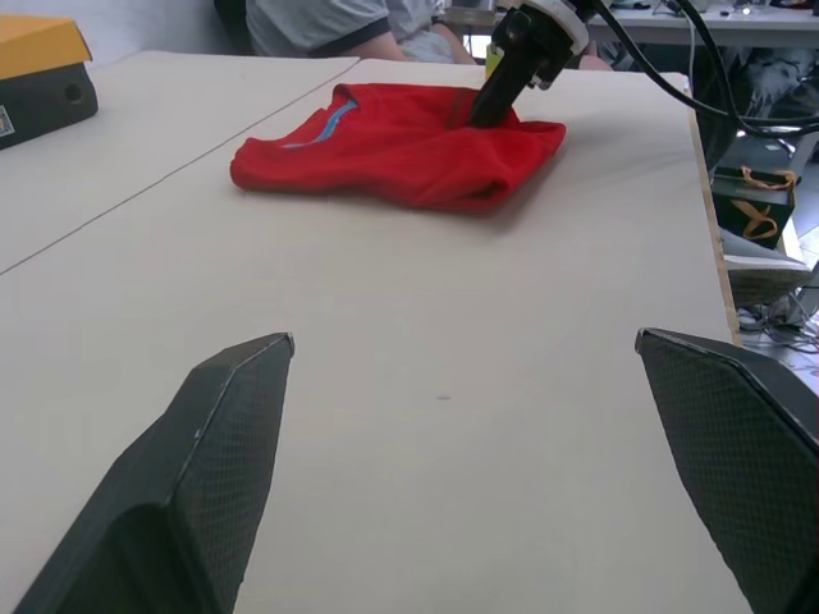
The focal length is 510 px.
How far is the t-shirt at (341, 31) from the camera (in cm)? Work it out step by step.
Actual span ~ 33.7 cm
Edge pixels: (250, 31), (430, 31)
Apparent span = 430 - 250 = 180 px
Distance = focal length * actual span / apparent span = 510 * 33.7 / 180 = 95.5 cm
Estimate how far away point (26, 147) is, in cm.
48.8
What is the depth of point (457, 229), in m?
0.309
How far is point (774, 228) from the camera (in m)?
1.134
